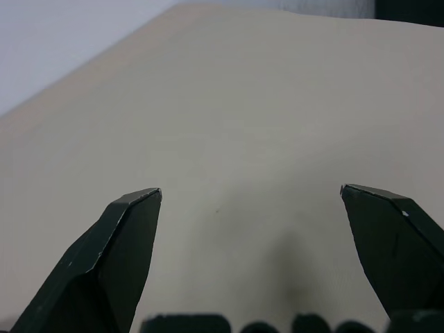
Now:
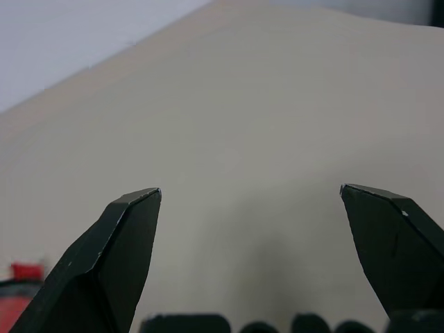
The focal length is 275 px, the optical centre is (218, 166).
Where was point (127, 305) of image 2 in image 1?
on the gripper
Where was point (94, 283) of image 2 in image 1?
on the gripper
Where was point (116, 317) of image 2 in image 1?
on the gripper
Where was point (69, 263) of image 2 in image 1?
on the gripper
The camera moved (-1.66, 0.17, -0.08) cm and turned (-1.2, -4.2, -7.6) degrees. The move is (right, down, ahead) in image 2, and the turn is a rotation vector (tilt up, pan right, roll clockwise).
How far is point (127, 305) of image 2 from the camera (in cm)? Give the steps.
In image 1: it moves with the camera, so can't triangulate
Depth: about 6.9 cm
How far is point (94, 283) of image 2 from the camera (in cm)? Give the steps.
In image 1: it moves with the camera, so can't triangulate
Depth: about 5.8 cm
